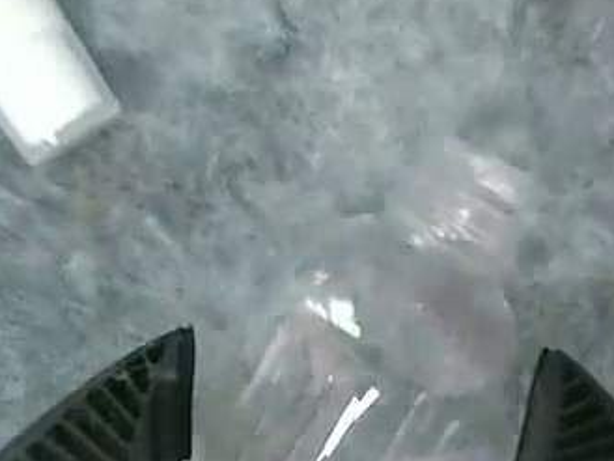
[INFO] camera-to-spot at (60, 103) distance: 5.1 in
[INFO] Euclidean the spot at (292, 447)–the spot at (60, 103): 2.8 in
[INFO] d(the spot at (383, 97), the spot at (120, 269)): 2.1 in
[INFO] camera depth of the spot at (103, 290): 5.8 in
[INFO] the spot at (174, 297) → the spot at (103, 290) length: 0.5 in
